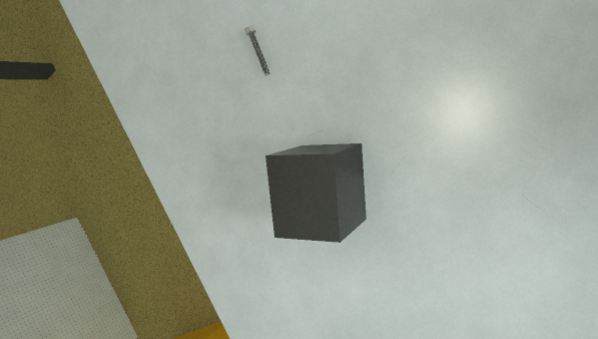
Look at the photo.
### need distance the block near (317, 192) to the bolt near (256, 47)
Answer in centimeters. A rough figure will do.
roughly 13 cm

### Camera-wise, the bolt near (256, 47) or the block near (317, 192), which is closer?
the block

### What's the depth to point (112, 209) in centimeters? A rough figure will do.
184 cm from the camera.

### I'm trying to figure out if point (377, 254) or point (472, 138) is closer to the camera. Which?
I'd say point (472, 138).

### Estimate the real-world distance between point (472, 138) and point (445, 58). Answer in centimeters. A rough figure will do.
roughly 6 cm

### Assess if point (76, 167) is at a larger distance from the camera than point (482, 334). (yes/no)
yes

